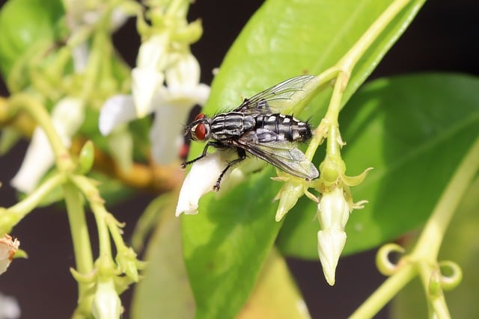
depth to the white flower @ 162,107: 13 centimeters.
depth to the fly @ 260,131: 10 centimeters.
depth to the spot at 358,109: 13 centimeters.
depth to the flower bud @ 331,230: 9 centimeters.
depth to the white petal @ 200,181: 10 centimeters.
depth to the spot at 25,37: 15 centimeters.
